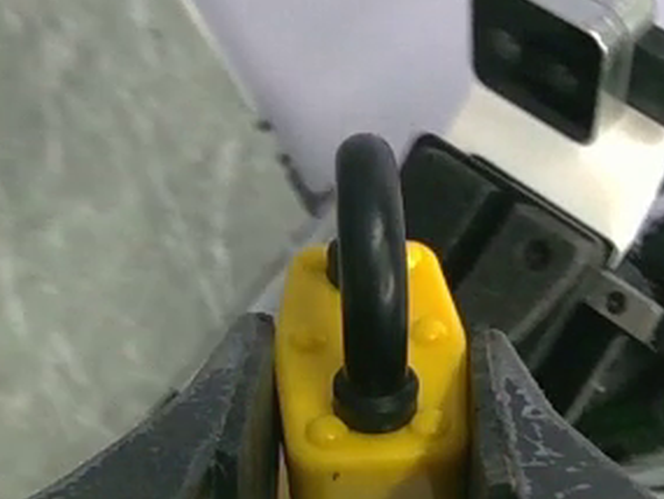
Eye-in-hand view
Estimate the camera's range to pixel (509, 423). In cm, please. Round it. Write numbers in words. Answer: ten centimetres
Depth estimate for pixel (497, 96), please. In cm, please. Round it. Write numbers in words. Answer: twenty-seven centimetres
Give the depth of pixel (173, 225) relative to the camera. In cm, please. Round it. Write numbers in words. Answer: sixty-four centimetres
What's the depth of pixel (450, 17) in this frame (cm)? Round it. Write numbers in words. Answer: seventy-one centimetres
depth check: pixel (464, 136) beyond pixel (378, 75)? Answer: nope
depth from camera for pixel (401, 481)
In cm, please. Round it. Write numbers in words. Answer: twelve centimetres
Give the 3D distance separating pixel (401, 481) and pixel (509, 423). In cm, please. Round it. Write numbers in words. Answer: two centimetres
